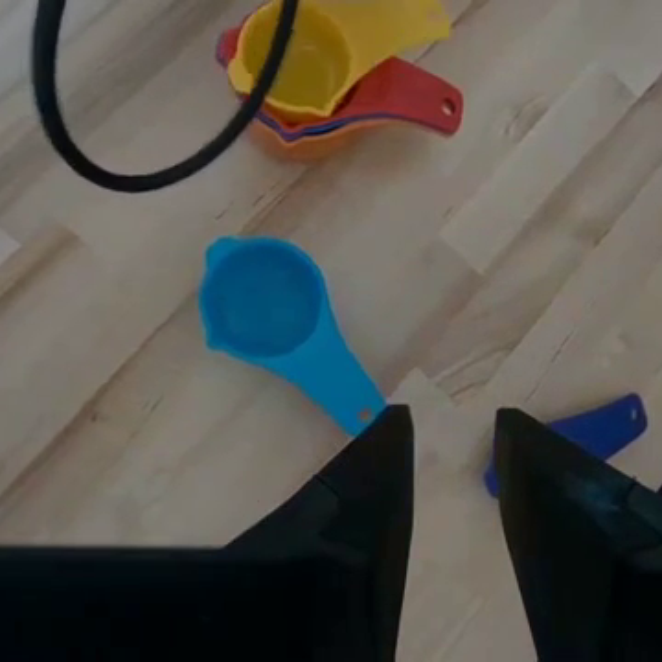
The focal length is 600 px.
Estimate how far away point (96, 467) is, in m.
0.360
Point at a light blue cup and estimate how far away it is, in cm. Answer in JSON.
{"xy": [267, 315], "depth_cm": 36.1}
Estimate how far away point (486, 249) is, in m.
0.418
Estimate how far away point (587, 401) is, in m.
0.426
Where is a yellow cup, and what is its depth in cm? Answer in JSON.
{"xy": [353, 34], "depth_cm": 33.9}
